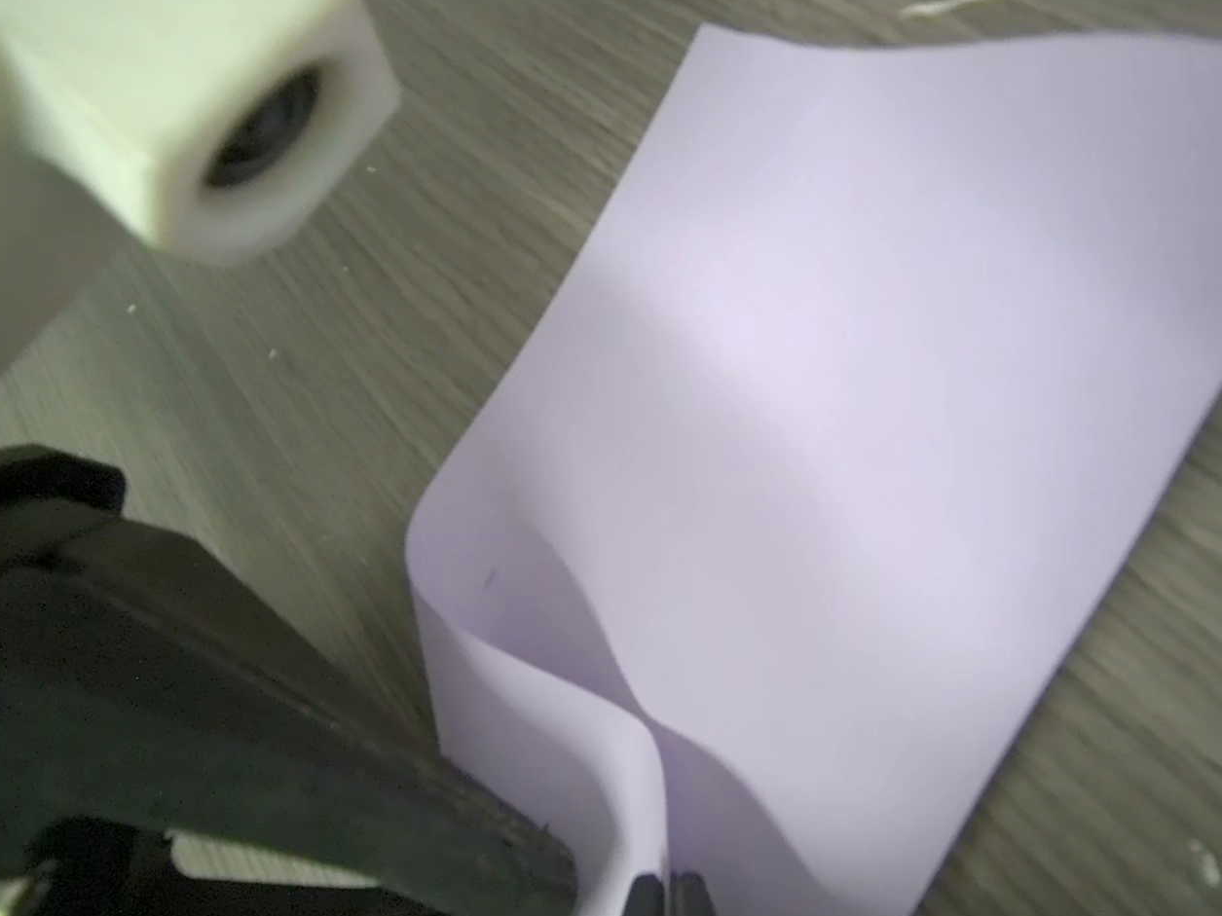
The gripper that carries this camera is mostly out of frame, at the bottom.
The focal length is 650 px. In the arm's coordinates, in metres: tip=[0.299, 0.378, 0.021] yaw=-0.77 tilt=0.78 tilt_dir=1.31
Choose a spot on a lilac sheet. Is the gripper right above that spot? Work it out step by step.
Lilac sheet: at (851, 396)
Where the gripper would land: (686, 898)
Error right in the image ≈ 0.029 m
Error up in the image ≈ 0.067 m
Image right, in the arm's axes = (cos(yaw), sin(yaw)) = (cos(-0.77), sin(-0.77)) = (0.718, -0.696)
Image up, in the arm's axes = (-sin(yaw), cos(yaw)) = (0.696, 0.718)
Move = error right × image right + error up × image up = 0.029 × (0.718, -0.696) + 0.067 × (0.696, 0.718) = (0.067, 0.028) m
New position = tip + move = (0.299, 0.378) + (0.067, 0.028) = (0.366, 0.406) m
Distance to move = √(0.067² + 0.028²) = 0.073 m
Lined up (within 0.02 m)? 0.073 ≥ 0.02, so no
